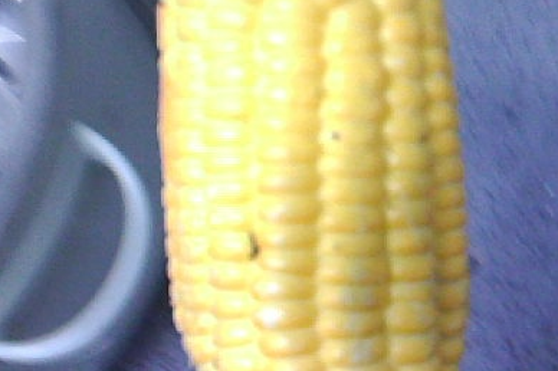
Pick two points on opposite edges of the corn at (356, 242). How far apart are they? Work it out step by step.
Real size ≈ 3.9 cm
Endpoints: (169, 252), (463, 237)
Size in pixels = sqrt((463 - 169)^2 + (252 - 237)^2) = 294 px
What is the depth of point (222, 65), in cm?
8.5
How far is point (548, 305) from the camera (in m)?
0.308
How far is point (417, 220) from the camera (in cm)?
8.6
